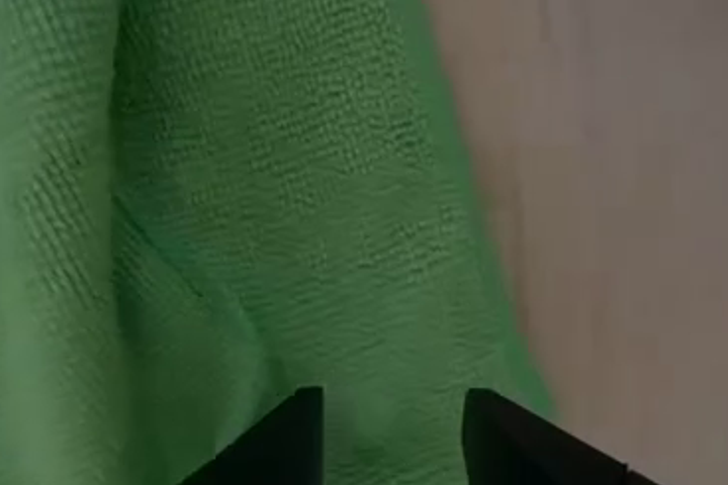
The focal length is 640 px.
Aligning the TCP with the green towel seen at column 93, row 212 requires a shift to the left.
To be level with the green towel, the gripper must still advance 16 mm.
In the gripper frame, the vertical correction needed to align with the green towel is 34 mm up.
